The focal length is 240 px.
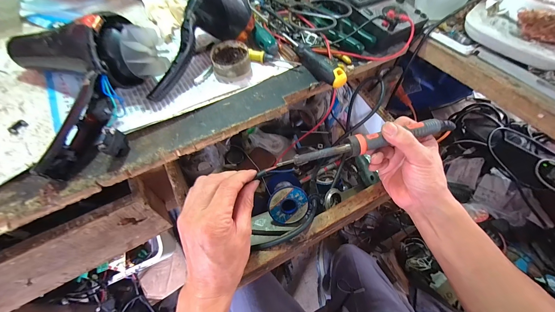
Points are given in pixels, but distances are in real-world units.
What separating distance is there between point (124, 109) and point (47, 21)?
27.8 centimetres

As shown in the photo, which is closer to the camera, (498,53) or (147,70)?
(147,70)

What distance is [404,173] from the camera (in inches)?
12.00

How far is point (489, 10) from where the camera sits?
0.404 meters

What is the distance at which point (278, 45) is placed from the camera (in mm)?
384

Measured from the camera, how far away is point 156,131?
0.296 m

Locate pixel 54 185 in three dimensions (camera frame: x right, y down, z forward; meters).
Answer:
(-0.236, 0.032, 0.249)

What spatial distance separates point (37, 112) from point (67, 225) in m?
0.148

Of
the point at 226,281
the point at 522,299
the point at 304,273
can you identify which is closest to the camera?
the point at 226,281

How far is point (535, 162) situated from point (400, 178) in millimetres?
505

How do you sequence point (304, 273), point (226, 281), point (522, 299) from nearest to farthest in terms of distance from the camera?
point (226, 281) < point (522, 299) < point (304, 273)

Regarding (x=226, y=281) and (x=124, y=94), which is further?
(x=124, y=94)

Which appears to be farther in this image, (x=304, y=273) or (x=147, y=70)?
(x=304, y=273)

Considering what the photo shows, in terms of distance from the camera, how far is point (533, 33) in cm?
35.5

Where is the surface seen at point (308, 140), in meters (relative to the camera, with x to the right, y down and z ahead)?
(0.067, -0.034, 0.507)

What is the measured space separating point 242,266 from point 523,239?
69.9cm

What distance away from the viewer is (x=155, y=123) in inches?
11.68

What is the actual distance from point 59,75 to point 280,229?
39.4 centimetres

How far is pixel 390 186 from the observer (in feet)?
1.086

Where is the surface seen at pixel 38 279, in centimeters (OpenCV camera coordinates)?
(-33.2, 17.2, 32.6)

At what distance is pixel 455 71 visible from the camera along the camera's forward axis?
406 millimetres

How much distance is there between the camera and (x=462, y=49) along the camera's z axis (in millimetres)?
397

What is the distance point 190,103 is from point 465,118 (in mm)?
784
